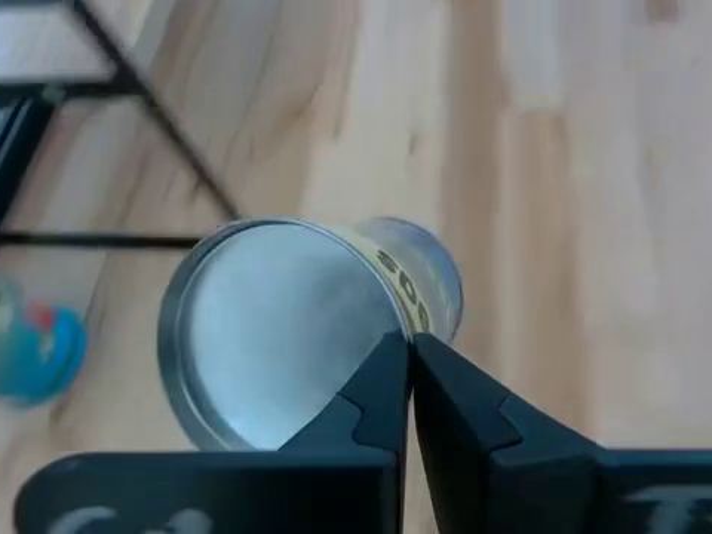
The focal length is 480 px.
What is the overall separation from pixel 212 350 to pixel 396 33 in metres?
0.331

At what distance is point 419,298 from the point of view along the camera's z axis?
121mm

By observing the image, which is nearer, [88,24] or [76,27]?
[88,24]

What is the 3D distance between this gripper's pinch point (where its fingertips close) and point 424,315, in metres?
0.014

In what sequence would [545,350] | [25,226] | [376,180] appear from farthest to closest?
[25,226] > [376,180] > [545,350]

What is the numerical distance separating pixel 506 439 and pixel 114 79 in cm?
19.2

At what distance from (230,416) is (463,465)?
0.080 meters

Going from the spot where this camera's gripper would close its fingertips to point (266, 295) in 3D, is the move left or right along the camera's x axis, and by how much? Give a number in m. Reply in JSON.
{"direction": "left", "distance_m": 0.036}

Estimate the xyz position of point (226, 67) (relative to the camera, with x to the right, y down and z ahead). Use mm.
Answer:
(-105, -161, 391)

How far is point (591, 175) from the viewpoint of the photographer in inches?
11.93

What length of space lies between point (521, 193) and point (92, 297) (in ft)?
0.942

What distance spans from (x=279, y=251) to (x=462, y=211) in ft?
0.656

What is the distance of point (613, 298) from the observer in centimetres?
26.9

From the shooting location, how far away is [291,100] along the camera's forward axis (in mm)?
365

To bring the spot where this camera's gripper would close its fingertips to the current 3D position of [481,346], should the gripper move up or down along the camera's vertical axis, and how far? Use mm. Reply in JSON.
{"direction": "down", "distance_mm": 24}

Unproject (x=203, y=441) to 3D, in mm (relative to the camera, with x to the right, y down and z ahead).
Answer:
(-40, 46, 126)

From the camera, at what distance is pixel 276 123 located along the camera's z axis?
14.10 inches

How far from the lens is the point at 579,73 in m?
0.338

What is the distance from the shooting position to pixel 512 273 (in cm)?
28.3

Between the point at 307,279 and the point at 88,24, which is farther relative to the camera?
the point at 88,24

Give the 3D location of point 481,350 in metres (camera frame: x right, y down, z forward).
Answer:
(0.070, 0.047, 0.267)

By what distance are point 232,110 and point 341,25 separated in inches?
4.54

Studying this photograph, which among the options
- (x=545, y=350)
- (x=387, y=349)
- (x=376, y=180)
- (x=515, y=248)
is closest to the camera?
(x=387, y=349)

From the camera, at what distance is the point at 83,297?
31.9cm

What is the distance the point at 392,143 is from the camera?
0.335 meters

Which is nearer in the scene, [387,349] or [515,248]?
[387,349]

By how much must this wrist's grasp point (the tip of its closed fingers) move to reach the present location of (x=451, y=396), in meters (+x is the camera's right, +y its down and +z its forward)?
(0.003, 0.000, -0.035)
